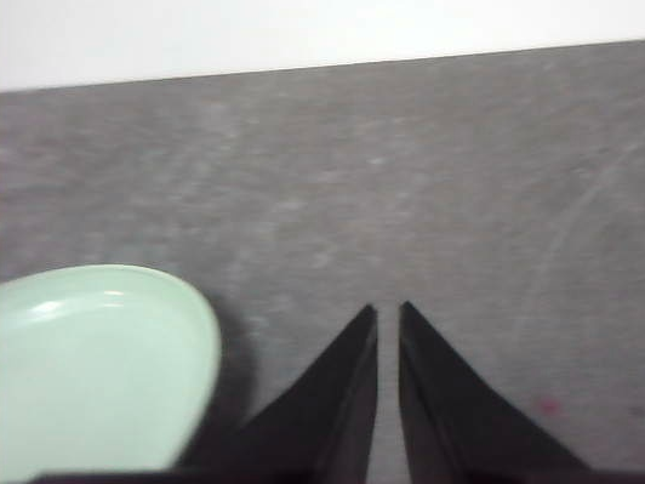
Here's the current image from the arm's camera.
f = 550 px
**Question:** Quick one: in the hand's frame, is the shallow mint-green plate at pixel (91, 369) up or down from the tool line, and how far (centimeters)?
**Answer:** 12.4 cm down

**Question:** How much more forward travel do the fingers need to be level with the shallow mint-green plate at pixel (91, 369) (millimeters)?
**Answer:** 136 mm

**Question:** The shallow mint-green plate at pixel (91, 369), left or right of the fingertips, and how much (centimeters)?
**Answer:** 15.8 cm left

